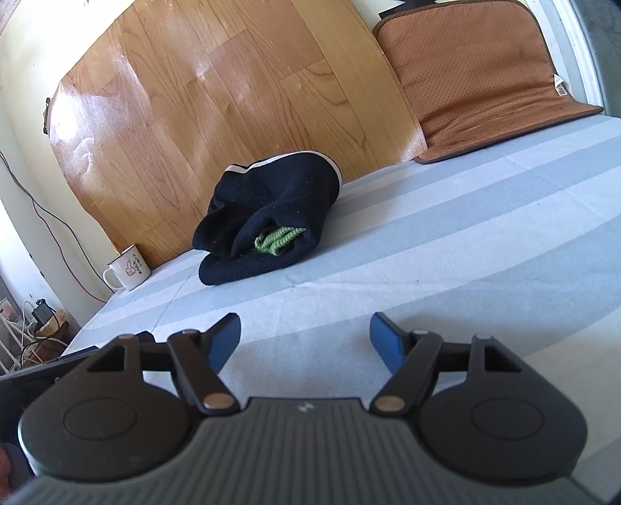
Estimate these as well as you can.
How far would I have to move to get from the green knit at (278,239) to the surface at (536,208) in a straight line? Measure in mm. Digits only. 231
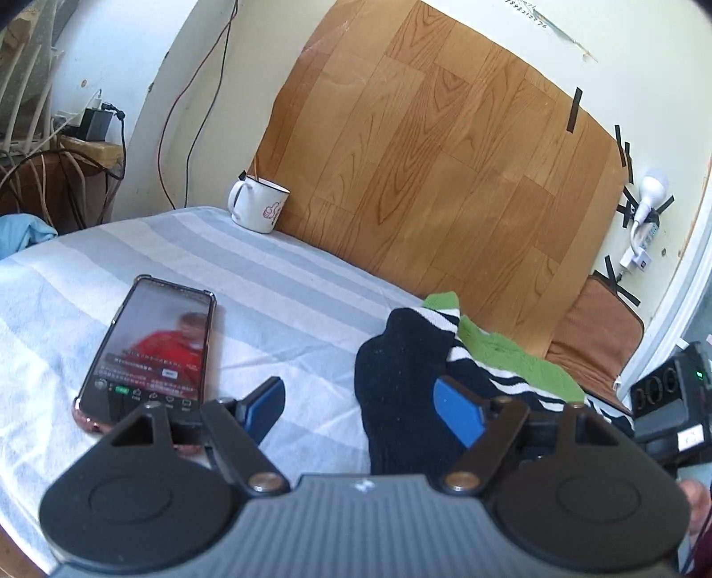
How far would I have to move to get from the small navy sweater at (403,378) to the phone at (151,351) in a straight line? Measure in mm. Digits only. 205
